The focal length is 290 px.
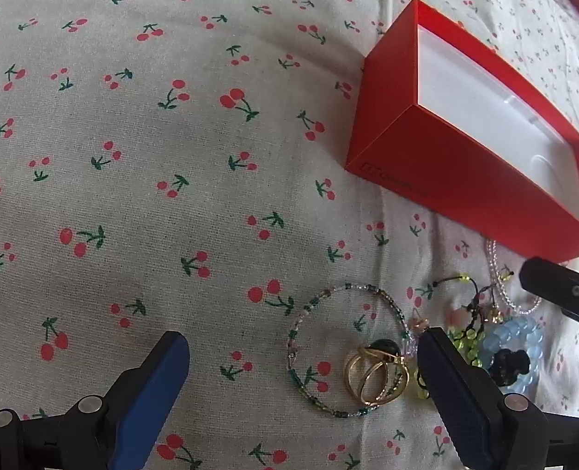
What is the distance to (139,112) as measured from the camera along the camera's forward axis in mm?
133

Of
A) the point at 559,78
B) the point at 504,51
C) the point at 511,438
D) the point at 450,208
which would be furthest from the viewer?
the point at 559,78

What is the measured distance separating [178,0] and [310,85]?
0.312ft

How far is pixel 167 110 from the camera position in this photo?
0.136m

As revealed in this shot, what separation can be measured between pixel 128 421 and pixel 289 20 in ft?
0.674

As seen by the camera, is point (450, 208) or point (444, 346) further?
point (450, 208)

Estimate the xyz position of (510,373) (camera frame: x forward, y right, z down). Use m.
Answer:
(0.158, 0.130, 0.083)

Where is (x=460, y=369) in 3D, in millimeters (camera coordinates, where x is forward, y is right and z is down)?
(81, 47, 38)

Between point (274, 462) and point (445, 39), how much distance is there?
0.235m

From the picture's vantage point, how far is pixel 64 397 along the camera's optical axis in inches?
3.93

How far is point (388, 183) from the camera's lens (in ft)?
0.538

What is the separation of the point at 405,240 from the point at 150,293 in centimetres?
12.2

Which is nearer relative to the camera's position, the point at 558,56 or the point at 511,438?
the point at 511,438

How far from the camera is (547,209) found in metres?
0.140

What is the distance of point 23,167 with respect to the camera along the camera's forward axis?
0.112 m

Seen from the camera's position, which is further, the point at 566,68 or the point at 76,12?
the point at 566,68

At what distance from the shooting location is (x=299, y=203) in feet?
0.483

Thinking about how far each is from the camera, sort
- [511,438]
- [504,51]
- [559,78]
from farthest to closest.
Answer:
1. [559,78]
2. [504,51]
3. [511,438]

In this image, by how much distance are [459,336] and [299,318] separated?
9.4cm

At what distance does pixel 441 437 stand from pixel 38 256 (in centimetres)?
20.8

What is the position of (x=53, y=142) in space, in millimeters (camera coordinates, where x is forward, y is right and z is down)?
(119, -104, -40)

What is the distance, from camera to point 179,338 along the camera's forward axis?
0.107m

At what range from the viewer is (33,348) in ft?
0.329
